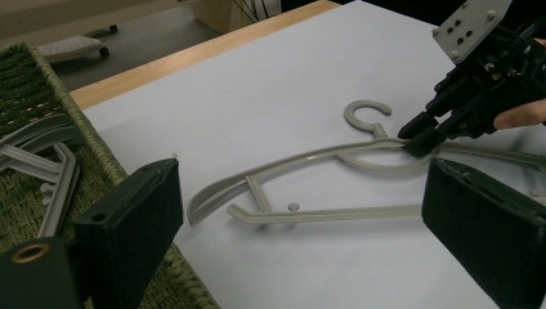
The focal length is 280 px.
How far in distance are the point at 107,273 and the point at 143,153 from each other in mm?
283

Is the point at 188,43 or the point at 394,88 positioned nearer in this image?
the point at 394,88

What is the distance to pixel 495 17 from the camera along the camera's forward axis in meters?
0.213

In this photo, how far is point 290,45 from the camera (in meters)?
0.496

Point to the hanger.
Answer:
(303, 174)

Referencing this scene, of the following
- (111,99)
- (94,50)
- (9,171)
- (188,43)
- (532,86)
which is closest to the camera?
(532,86)

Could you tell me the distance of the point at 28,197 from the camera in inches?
10.70

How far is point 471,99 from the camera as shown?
262 mm

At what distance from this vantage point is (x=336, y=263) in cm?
23.4

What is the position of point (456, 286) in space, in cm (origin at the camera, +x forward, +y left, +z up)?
(22.1, -14.6, -10.5)

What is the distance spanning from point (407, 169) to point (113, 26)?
2177mm

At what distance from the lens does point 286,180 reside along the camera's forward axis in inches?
11.52

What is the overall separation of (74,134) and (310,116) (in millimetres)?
276

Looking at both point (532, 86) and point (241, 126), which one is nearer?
point (532, 86)

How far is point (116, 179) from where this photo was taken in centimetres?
13.9

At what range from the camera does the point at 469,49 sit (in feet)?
0.733

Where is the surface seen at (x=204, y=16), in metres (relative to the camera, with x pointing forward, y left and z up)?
(1.955, 0.489, 0.972)

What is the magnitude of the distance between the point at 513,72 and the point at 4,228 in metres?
0.457
